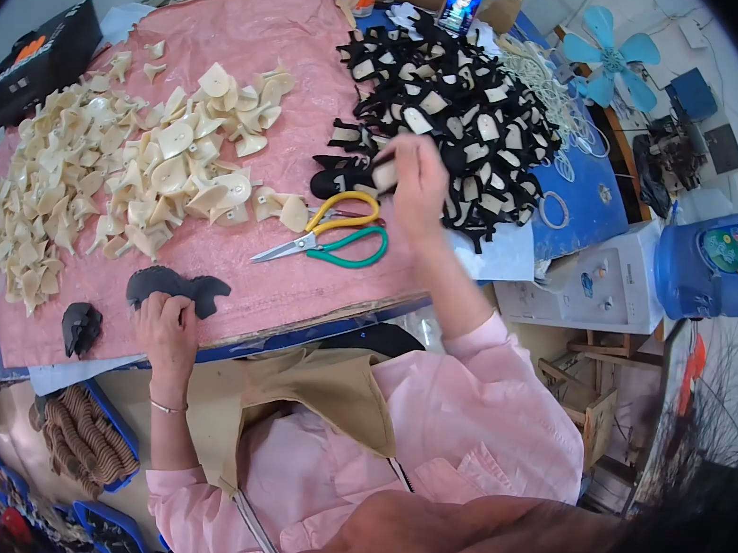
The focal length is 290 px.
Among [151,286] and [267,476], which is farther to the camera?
[151,286]

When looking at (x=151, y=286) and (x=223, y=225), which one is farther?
(x=223, y=225)

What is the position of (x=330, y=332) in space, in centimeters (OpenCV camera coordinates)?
(-6.6, 9.6, 49.0)

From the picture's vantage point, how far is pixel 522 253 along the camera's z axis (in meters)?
0.479

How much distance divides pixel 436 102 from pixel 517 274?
32.2 cm

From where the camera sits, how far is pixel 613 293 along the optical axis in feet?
1.926

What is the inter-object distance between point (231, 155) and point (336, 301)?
0.278 m

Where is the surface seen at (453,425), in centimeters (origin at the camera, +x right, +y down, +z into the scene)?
(7.8, 13.4, 22.9)

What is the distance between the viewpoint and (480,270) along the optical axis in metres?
0.453

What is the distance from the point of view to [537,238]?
1.608 feet

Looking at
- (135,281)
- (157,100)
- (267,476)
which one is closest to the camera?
(267,476)

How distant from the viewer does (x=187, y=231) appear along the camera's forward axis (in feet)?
1.203

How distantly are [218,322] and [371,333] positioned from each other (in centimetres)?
26.3

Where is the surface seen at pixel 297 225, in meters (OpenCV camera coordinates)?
(-0.095, -0.068, 0.373)

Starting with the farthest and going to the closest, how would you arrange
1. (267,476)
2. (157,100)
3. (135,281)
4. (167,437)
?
1. (157,100)
2. (135,281)
3. (167,437)
4. (267,476)

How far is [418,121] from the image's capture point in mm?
360

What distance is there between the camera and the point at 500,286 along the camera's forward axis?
1.104 meters

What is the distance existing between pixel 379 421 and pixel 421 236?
192 millimetres

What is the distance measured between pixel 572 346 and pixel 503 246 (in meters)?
1.295

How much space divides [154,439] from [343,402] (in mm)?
265

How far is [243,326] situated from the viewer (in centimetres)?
37.6

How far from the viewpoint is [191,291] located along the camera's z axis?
13.30 inches
